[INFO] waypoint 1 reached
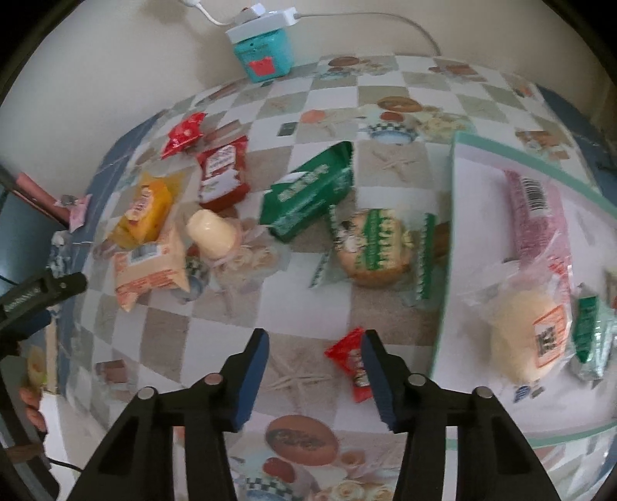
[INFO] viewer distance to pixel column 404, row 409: 6.3 centimeters
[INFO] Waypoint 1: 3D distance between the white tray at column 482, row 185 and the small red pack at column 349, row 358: 17.8 centimeters
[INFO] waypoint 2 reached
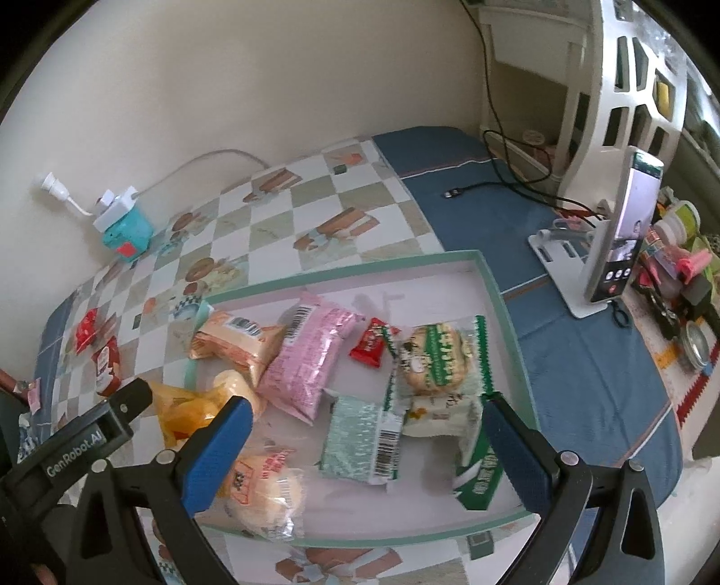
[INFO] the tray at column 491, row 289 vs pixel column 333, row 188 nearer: the tray at column 491, row 289
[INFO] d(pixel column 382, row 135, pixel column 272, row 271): 34.3 centimeters
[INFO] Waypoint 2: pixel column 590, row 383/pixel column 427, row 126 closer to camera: pixel column 590, row 383
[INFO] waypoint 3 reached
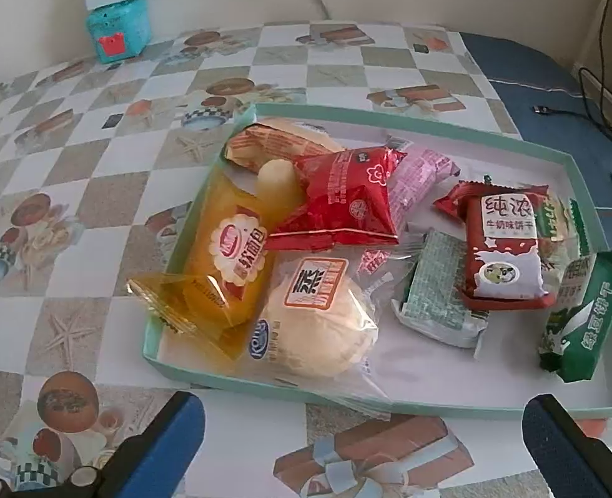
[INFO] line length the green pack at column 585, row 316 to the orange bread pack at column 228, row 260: 19.1 centimeters
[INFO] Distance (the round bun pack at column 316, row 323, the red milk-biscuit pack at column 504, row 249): 10.5 centimeters
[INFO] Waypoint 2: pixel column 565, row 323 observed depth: 21.9 centimeters
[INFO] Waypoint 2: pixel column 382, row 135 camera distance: 43.3 centimeters
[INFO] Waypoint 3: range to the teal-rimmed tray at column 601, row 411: 15.4 centimeters
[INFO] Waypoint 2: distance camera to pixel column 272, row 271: 30.3 centimeters
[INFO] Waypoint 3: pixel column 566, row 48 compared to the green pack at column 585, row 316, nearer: the green pack at column 585, row 316
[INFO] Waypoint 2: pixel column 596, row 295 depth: 20.1 centimeters
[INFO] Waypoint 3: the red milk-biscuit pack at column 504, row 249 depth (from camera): 18.2 centimeters
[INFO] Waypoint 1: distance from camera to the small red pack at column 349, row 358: 14.2 centimeters
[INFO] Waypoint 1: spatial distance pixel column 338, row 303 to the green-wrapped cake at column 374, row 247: 4.5 centimeters
